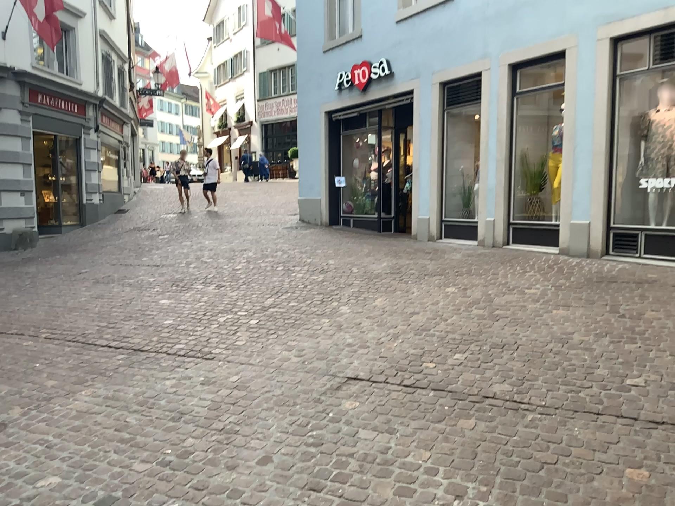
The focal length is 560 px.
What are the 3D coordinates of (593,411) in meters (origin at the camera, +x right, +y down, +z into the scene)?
(1.43, 0.86, 3.07)

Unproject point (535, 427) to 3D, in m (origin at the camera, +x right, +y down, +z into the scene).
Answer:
(1.07, 0.91, 2.95)

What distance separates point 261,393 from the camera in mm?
3678

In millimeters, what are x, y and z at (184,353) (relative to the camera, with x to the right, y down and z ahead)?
(-1196, 812, 4562)

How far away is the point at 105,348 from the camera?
192 inches

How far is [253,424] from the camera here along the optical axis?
324 centimetres

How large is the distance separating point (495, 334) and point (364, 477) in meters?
2.14

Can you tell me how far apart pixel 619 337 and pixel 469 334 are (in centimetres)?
107

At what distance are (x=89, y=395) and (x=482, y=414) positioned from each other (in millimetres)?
2599

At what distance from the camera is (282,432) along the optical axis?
312 cm

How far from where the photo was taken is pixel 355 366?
3990 millimetres

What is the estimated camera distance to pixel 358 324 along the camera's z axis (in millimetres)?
4934

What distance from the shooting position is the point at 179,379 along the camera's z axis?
4.02 meters

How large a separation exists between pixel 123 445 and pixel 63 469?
32 cm

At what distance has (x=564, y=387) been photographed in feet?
11.1

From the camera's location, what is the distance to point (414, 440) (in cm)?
292
